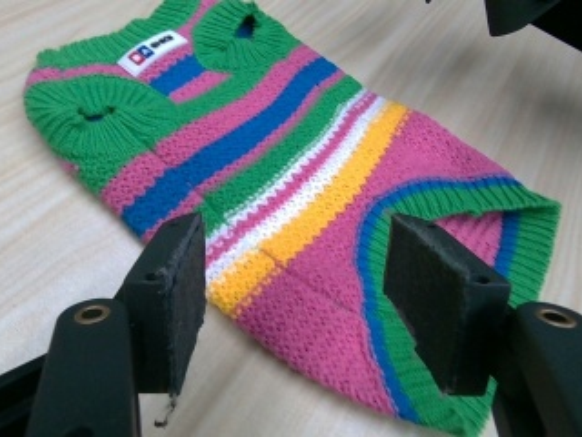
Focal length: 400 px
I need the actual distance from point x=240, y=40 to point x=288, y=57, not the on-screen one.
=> From point x=240, y=40 to point x=288, y=57 it is 1.2 inches.
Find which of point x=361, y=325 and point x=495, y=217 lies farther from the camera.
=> Checking point x=361, y=325 against point x=495, y=217, the farther from the camera turns out to be point x=495, y=217.
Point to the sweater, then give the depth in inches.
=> x=286, y=172, 7.5 inches
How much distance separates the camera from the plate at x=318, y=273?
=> I don't see a plate.
